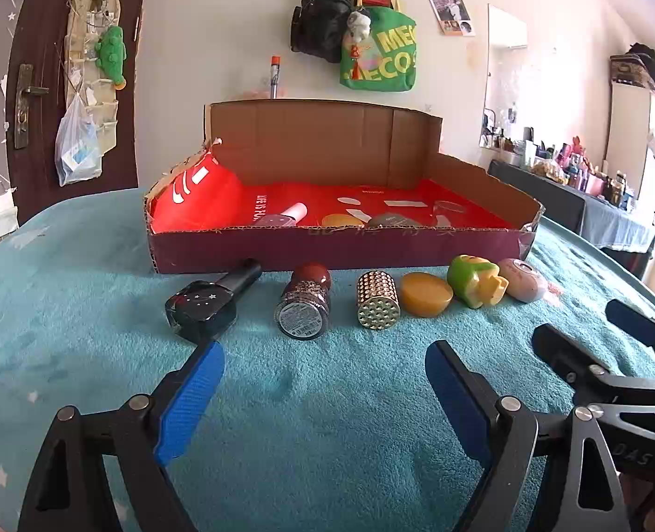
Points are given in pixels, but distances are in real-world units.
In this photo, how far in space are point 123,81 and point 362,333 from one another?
1.275m

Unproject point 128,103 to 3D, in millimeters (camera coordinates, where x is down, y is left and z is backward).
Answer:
(-746, 908, -926)

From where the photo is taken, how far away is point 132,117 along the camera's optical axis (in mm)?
991

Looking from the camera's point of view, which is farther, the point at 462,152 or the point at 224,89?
the point at 462,152

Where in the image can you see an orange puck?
[342,221]

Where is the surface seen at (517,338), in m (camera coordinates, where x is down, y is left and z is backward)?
(0.050, -0.130, -0.162)

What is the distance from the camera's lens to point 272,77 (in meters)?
0.942

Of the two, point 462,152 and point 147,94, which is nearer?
point 147,94

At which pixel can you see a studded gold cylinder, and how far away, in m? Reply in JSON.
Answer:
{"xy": [378, 300], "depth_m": 0.159}

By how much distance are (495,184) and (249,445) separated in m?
0.346

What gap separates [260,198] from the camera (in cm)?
36.8

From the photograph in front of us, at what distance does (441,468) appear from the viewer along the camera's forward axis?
90 mm

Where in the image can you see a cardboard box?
[325, 257]

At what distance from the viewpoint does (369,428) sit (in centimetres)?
10.9

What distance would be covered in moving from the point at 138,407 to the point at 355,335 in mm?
123

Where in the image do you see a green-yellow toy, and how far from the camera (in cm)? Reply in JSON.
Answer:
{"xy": [477, 280], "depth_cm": 18.0}

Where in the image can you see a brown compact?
(391, 221)

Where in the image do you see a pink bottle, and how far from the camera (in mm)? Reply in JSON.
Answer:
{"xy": [286, 215], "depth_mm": 265}

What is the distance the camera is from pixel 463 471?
8.7 cm

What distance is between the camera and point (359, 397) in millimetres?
124

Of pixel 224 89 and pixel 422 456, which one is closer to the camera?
pixel 422 456

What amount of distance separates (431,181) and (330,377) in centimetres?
39.6

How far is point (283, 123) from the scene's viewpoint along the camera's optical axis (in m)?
0.384
